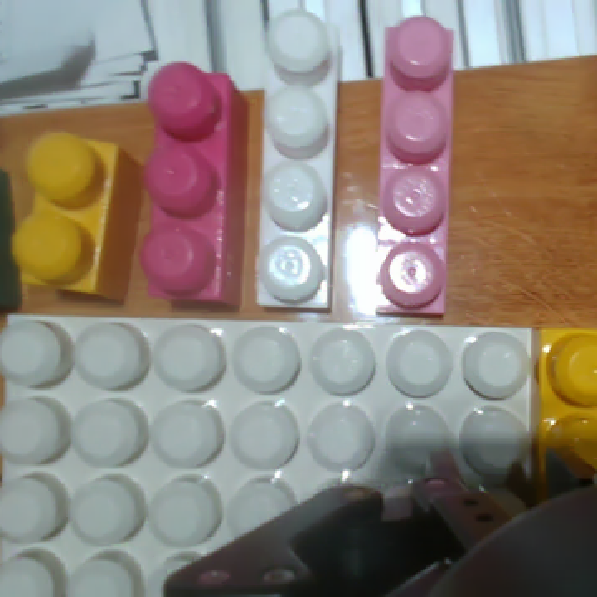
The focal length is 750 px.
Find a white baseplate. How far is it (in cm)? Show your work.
Pixel: (206, 392)
Opposite edges: (3, 455), (504, 466)
Apparent size = sqrt((504 - 3)**2 + (466 - 455)**2) = 501 px
Physical size ~ 20.3 cm
Distance from the camera = focal length * physical size / apparent size = 750 * 20.3 / 501 = 30.4 cm
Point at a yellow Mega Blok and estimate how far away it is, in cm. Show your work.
Pixel: (73, 239)
Opposite edges: (66, 289), (90, 141)
Apparent size = sqrt((90 - 66)**2 + (289 - 141)**2) = 150 px
Physical size ~ 6.0 cm
Distance from the camera = focal length * physical size / apparent size = 750 * 6.0 / 150 = 30.0 cm
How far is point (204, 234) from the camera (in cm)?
30.7
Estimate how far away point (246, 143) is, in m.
0.337
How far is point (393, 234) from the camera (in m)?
0.322
